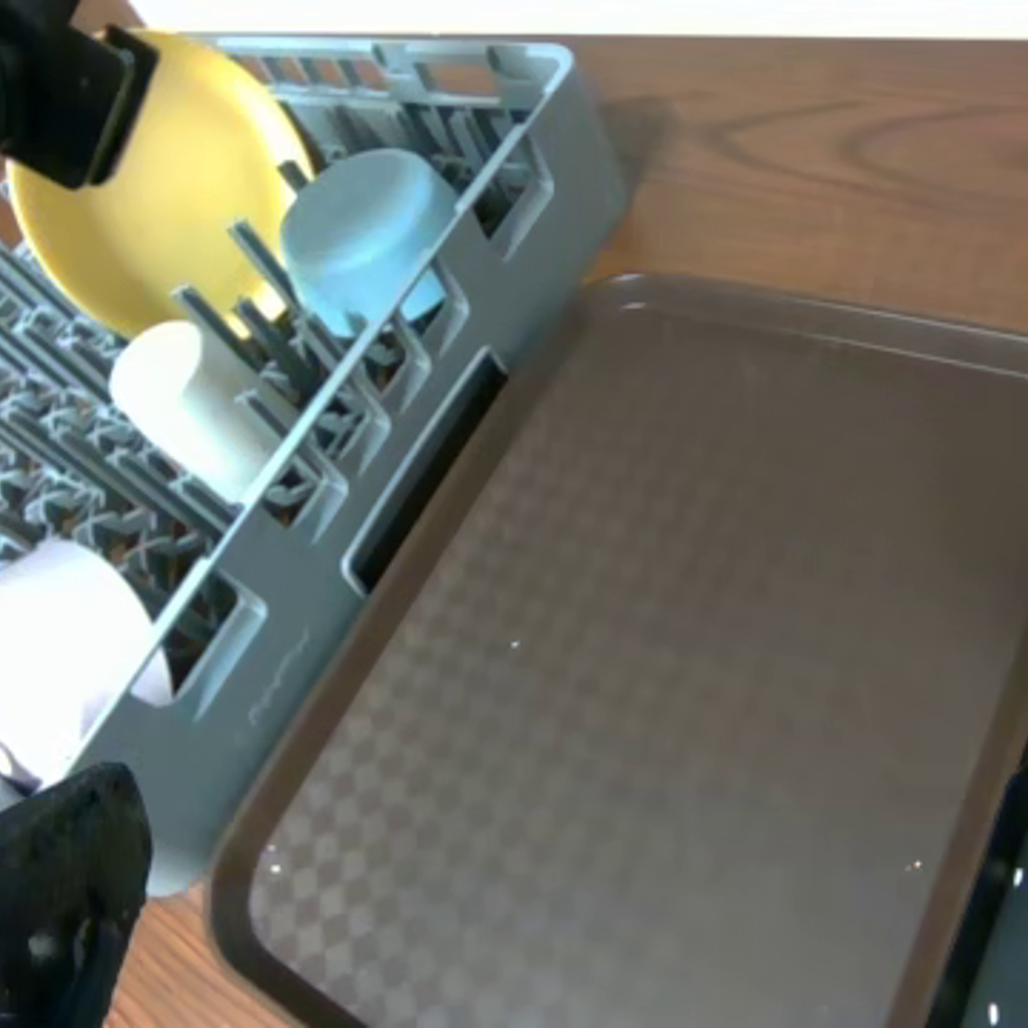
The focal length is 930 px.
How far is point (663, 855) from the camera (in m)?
0.372
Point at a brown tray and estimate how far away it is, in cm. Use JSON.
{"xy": [621, 803], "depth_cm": 38.8}
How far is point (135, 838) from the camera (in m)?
0.095
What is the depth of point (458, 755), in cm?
42.2
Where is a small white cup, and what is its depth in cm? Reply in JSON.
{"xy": [44, 629], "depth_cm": 39.7}
